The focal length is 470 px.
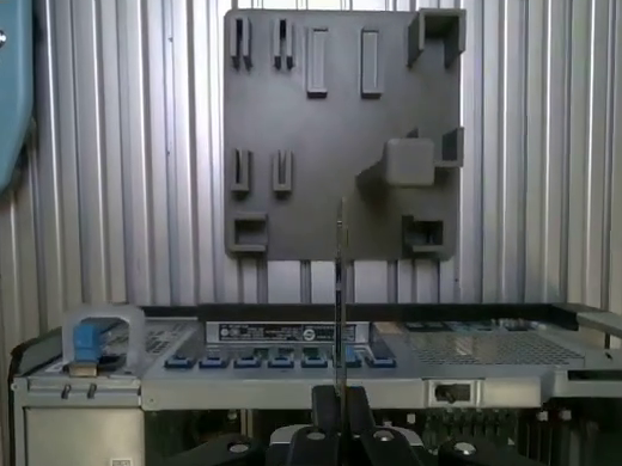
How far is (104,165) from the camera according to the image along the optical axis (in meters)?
0.41

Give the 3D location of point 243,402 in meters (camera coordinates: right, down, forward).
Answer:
(-0.037, 0.093, 0.254)

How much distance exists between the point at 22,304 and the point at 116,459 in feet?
0.74

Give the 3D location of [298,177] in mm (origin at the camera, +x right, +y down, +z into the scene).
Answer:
(-11, -48, 416)

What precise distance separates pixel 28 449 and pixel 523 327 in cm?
36.6

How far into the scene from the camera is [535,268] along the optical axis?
43.4 cm

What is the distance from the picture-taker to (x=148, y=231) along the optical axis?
1.370 ft

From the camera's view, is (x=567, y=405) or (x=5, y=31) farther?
(x=567, y=405)

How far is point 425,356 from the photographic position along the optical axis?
0.30 m

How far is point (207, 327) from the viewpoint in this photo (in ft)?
1.33

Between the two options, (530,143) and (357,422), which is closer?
(357,422)

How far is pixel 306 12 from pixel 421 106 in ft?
0.42

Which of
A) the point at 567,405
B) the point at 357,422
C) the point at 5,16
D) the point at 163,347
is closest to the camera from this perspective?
the point at 357,422

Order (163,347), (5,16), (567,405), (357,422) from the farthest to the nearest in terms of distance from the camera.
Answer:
(567,405), (5,16), (163,347), (357,422)

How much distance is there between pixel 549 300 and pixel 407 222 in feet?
0.52

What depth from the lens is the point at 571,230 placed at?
435mm

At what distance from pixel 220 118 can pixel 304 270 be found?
154 millimetres

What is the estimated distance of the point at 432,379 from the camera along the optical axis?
10.23 inches

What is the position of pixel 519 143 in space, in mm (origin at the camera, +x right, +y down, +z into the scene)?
(189, -81, 432)

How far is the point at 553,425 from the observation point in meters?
0.41

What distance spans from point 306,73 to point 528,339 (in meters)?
0.28

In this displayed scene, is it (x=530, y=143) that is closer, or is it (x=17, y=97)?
(x=17, y=97)

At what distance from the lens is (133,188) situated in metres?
0.42
